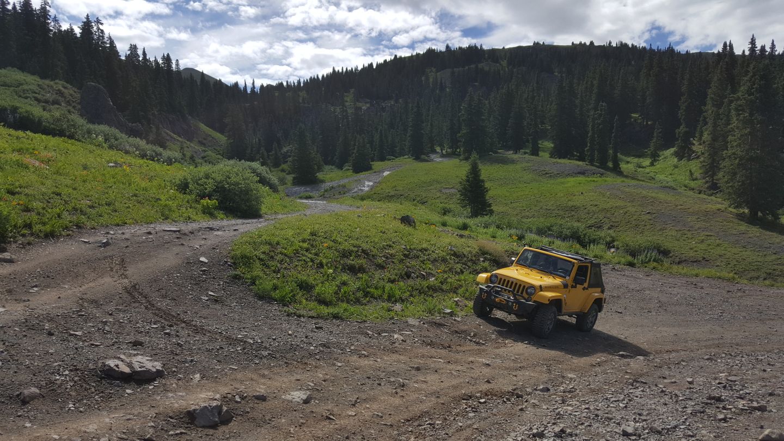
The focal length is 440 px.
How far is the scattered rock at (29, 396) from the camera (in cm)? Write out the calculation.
Edges: (19, 400), (39, 390)
Real span ≈ 29.4 cm
Span in pixels = √((39 − 19)² + (400 − 390)²) = 22 px
Depth = focal length × real span / span in pixels = 440 × 29.4 / 22 = 588.0 cm
